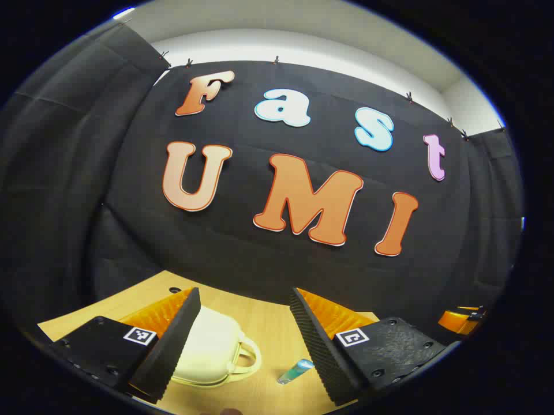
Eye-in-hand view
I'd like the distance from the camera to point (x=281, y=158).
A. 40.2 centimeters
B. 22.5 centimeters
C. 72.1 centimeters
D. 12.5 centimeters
C
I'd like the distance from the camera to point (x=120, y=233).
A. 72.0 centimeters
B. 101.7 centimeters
A
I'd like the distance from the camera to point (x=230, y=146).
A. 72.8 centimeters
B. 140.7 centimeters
A
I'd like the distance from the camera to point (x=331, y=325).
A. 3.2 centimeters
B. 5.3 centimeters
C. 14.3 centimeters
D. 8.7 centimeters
D
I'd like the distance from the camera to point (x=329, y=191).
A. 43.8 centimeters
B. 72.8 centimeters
B
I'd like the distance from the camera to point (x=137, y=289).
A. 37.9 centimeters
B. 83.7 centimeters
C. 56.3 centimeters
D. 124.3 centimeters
C
